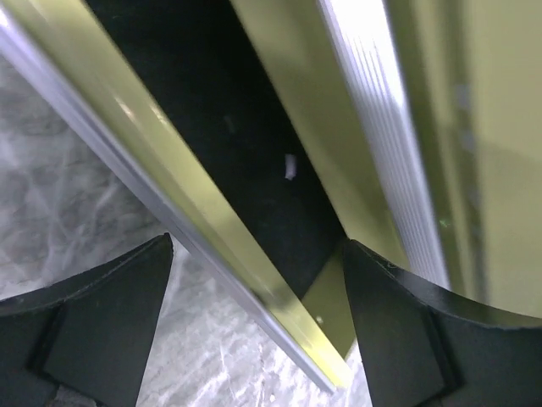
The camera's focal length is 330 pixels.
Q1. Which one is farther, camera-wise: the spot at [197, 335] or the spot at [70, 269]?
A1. spot at [197, 335]

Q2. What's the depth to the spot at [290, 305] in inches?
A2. 6.0

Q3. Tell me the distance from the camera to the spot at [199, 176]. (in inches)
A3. 4.3

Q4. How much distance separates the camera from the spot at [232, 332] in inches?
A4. 9.3

